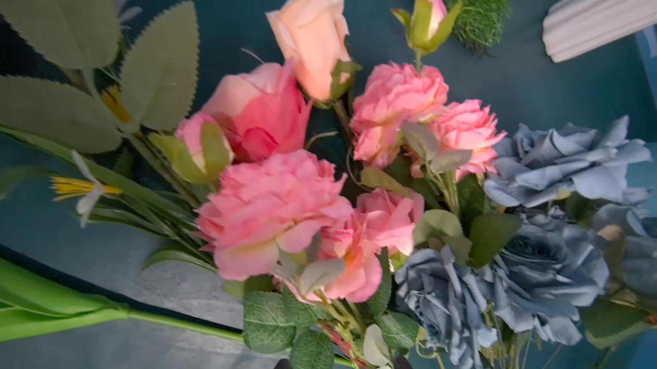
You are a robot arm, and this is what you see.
**How far do I need to slide sideways to line up with the grey-blue roses at <543, 271>? Give it in centimeters. Answer in JSON. Use signs: + is right.**
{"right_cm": 13.2}

**Along the tool's pointing axis, how far past the tip is the grey-blue roses at <543, 271>? Give it in centimeters. Answer in JSON.**
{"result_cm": 7.0}

